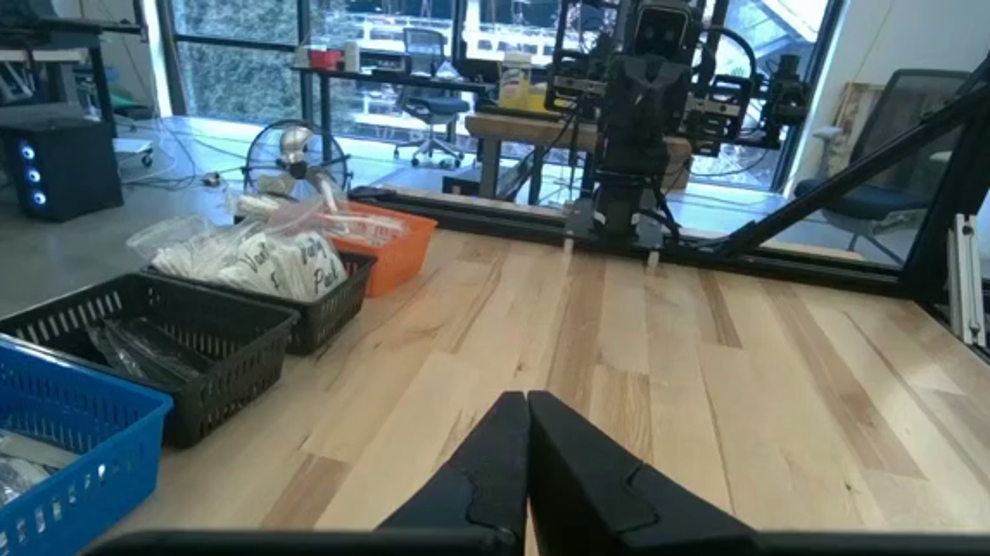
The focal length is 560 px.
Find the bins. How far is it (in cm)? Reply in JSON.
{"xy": [187, 337], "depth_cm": 42.7}
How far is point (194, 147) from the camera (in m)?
4.421
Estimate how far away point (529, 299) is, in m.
0.582
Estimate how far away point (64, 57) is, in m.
3.228
